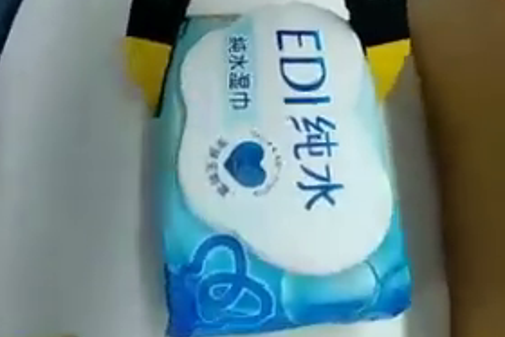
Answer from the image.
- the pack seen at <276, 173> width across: 0.08 m
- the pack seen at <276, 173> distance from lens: 0.12 m
